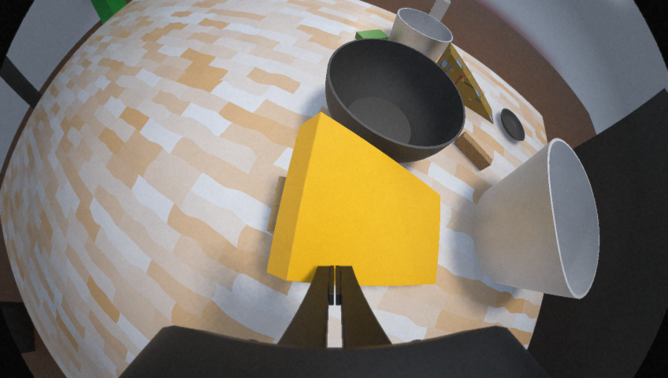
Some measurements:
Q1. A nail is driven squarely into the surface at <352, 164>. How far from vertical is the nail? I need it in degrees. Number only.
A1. 32

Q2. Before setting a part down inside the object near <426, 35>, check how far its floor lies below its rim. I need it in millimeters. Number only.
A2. 56

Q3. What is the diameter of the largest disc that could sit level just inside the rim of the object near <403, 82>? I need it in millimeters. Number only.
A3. 156

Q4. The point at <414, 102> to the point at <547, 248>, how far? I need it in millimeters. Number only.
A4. 248

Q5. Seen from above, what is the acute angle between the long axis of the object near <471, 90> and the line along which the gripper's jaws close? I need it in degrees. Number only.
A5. 20

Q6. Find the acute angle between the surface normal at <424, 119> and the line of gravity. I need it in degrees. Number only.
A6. 55

